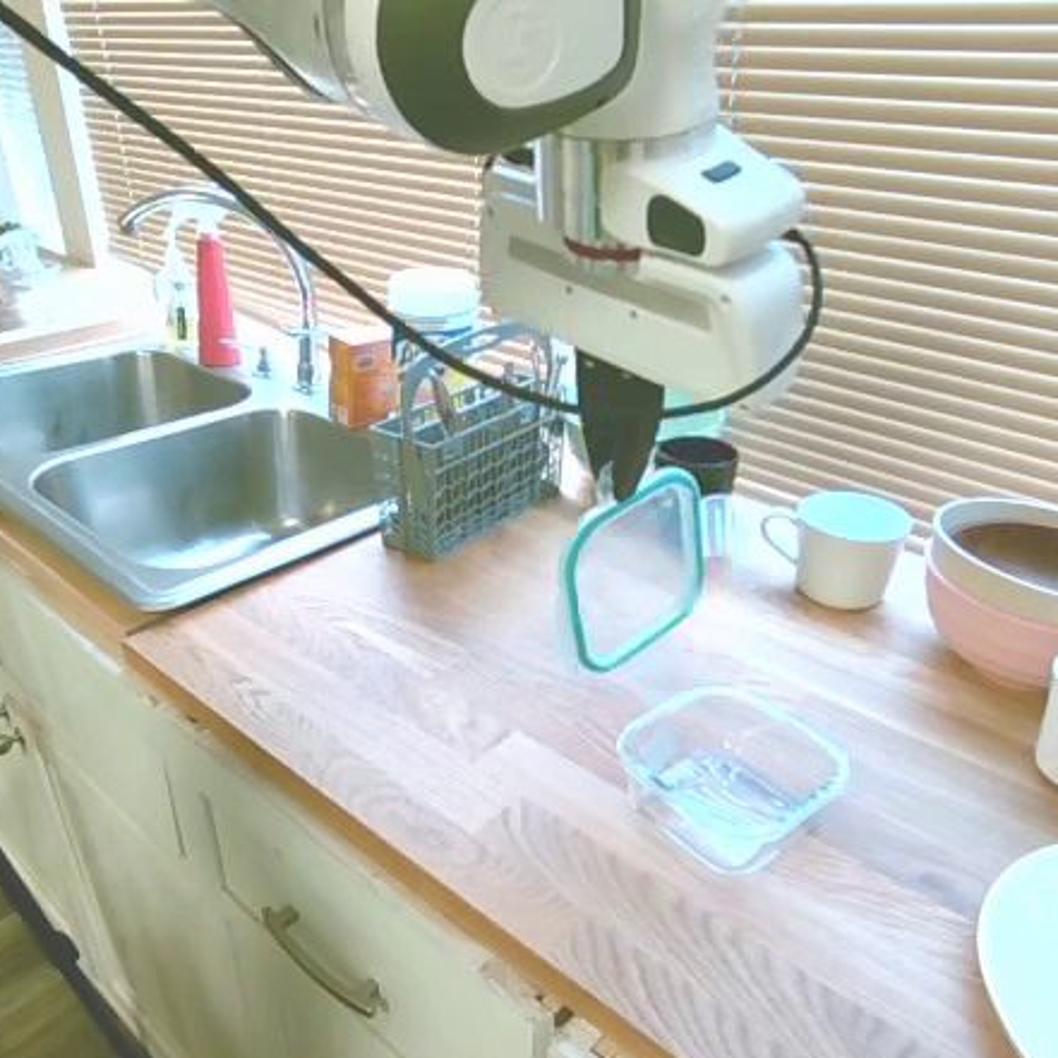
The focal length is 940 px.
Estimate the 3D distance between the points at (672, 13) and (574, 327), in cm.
16.8
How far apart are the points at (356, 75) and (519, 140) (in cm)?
6.8
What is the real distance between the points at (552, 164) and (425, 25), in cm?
11.7
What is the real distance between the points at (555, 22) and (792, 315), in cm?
17.2
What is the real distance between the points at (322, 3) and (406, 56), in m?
0.060
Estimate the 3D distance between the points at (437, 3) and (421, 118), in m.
0.040
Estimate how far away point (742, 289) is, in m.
0.417
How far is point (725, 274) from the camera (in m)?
0.418
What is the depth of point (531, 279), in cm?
52.7
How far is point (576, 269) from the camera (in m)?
0.500
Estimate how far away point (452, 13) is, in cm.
32.9
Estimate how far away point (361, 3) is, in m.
0.342
